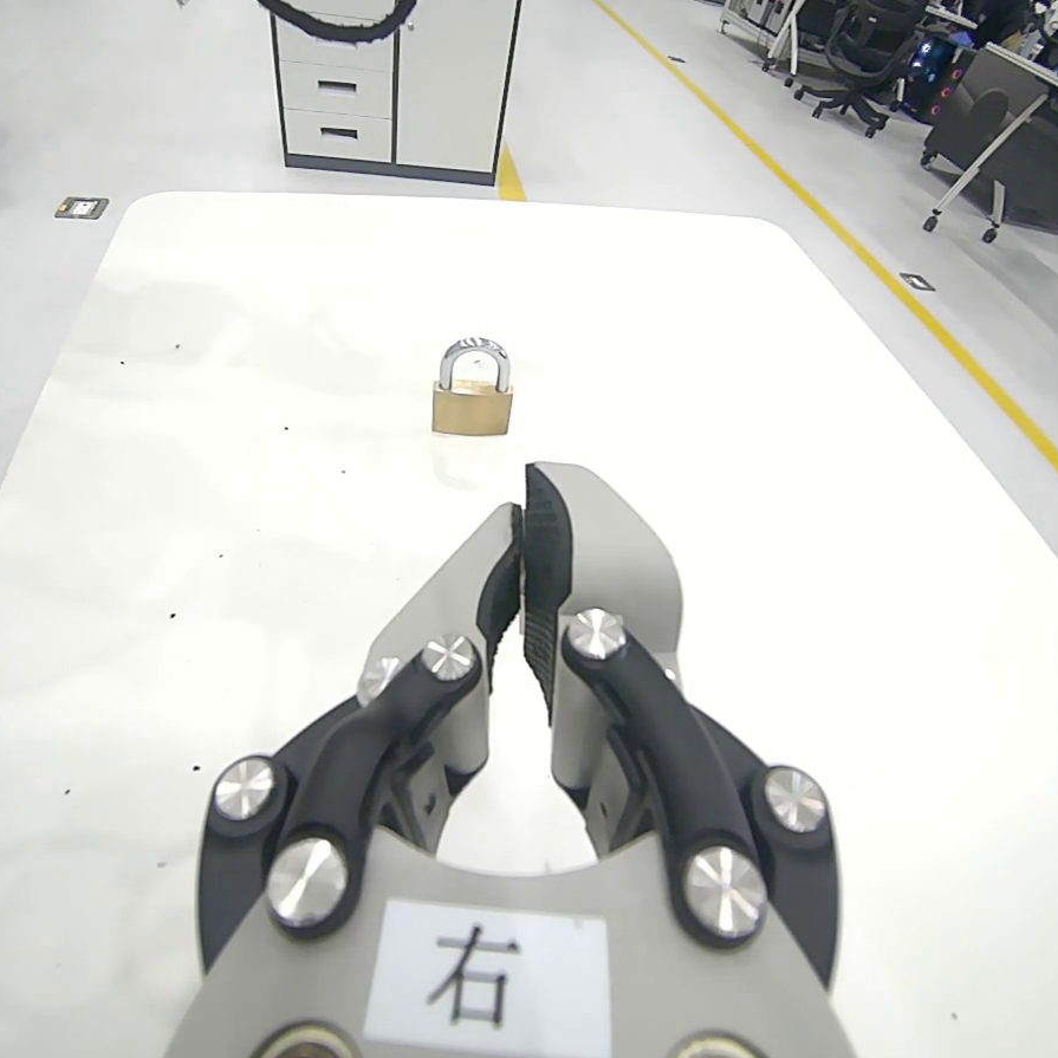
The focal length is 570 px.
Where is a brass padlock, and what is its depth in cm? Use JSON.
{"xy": [468, 406], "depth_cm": 32.3}
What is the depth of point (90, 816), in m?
0.196
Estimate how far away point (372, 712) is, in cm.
7.8
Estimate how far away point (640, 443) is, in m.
0.352
